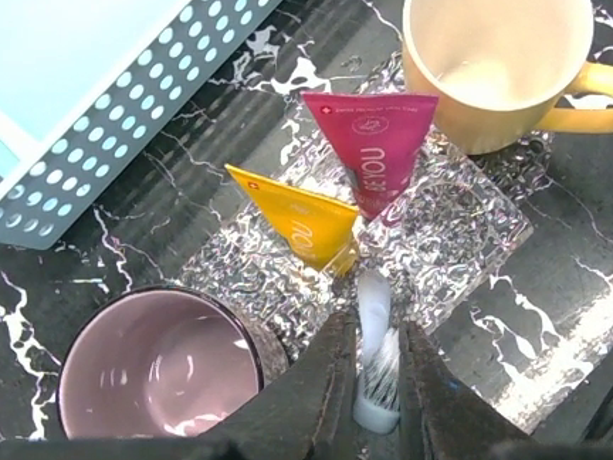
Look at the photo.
In camera coordinates, the spot at x=155, y=236 has a depth of 37.3 cm.
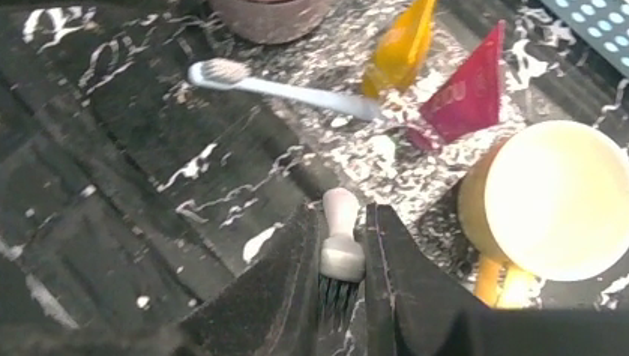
In camera coordinates, the spot at x=470, y=181 has a depth of 35.4 cm.
